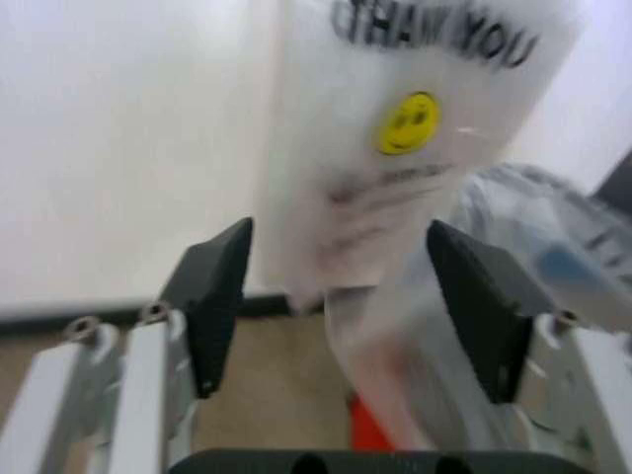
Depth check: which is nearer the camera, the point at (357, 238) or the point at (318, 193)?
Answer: the point at (318, 193)
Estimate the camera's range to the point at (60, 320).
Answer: 51 cm
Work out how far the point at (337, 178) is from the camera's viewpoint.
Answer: 35 cm
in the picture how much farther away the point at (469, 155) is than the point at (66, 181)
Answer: 8 cm
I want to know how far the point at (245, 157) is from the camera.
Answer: 41 cm
